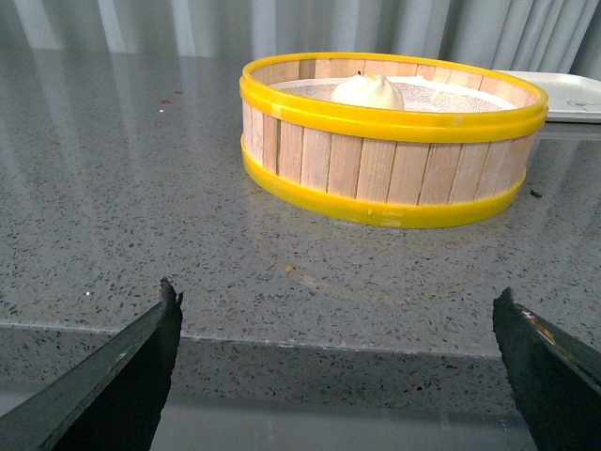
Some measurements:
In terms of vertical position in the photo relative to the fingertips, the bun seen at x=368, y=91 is further up.
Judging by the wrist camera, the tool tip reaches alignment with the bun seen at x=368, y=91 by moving up.
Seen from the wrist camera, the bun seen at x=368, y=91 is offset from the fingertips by 41 mm to the right.
